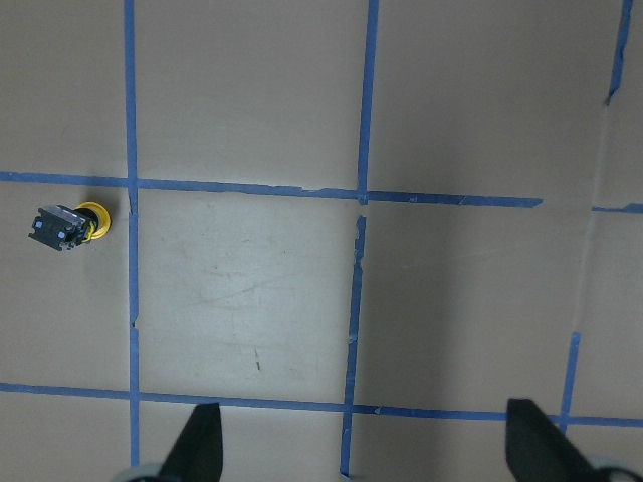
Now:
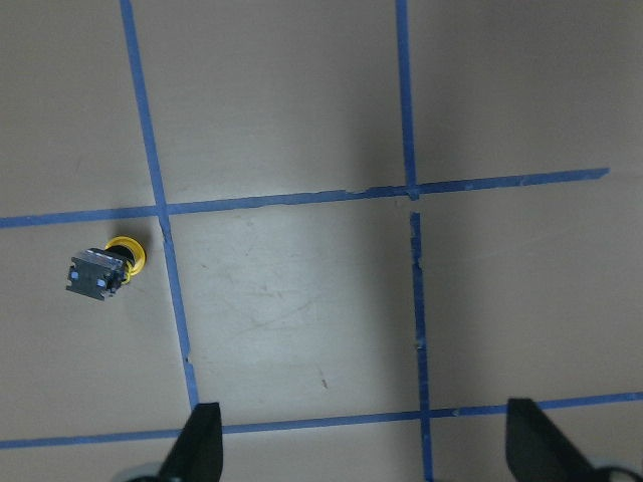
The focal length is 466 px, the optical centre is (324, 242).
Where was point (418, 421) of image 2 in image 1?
[341, 414]
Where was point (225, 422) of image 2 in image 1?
[160, 390]
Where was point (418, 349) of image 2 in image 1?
[349, 345]
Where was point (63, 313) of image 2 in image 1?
[26, 265]
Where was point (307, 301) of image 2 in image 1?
[253, 285]
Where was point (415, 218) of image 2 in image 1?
[361, 221]
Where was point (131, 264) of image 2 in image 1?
[94, 226]
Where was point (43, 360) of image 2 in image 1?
out of view
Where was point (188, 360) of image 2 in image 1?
[134, 326]
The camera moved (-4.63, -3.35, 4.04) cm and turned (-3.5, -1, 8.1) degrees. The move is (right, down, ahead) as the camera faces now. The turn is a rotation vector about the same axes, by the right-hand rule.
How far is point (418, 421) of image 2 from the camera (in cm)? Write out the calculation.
Same point in image 1: (341, 414)
Lens distortion: small
Corrected for the turn = (341, 414) rotated by (3.5, 1, -8.1) degrees = (370, 378)
Parallax in x = 370 − 418 = -48 px
Pixels from centre = 370 − 324 = 46 px
Depth = (focal length × move right − pixels from centre × move ahead) ÷ parallax = (466 × (-4.63) − 46 × 4.04) ÷ (-48) = (-2157.58 − 185.84) ÷ (-48) = -2343.42 ÷ (-48) = 48.8 cm
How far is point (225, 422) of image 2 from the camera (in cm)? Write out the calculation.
Same point in image 1: (160, 390)
Lens distortion: small
Corrected for the turn = (160, 390) rotated by (3.5, 1, -8.1) degrees = (192, 379)
Parallax in y = 379 − 422 = -43 px
Pixels from centre = 379 − 242 = 137 px
Depth = (focal length × move down − pixels from centre × move ahead) ÷ parallax = (466 × (-3.35) − 137 × 4.04) ÷ (-43) = (-1561.1 − 553.48) ÷ (-43) = -2114.58 ÷ (-43) = 49.2 cm
